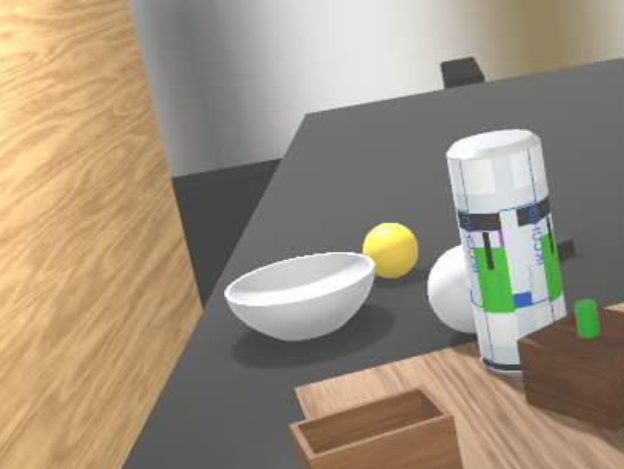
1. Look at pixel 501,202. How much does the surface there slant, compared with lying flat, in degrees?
90
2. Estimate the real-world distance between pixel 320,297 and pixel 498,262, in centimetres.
16.2
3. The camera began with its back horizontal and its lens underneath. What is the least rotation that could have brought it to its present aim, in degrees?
76
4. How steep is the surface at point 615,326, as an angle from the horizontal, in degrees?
0
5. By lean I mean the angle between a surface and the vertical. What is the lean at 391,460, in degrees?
0
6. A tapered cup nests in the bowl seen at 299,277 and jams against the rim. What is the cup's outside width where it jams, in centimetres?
10.1
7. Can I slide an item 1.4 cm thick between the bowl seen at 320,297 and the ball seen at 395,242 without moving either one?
yep
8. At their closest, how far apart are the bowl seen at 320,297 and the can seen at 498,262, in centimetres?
11.5
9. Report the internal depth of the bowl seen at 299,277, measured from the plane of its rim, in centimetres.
3.3
